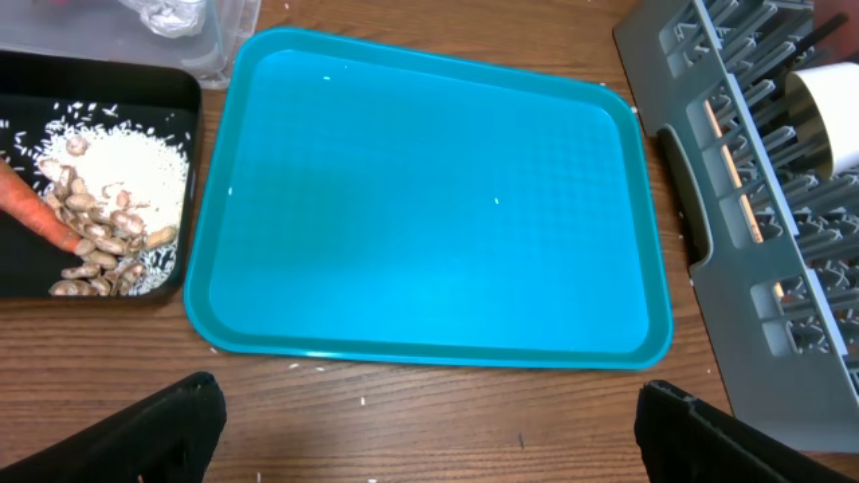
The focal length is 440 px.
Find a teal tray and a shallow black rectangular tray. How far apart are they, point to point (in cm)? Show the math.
Teal tray: pixel (427, 226), depth ≈ 38.7 cm
Shallow black rectangular tray: pixel (153, 93), depth ≈ 35.3 cm
Difference across the image ≈ 24.8 cm
Depth difference = 38.7 − 35.3 = 3.4 cm
Straight-line distance = √(difference across the image² + depth difference²) = √(24.8² + 3.4²) = 25.0 cm
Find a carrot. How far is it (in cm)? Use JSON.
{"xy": [22, 203], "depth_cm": 30.1}
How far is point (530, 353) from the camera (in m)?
0.369
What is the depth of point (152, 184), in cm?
33.9
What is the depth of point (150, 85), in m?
0.347
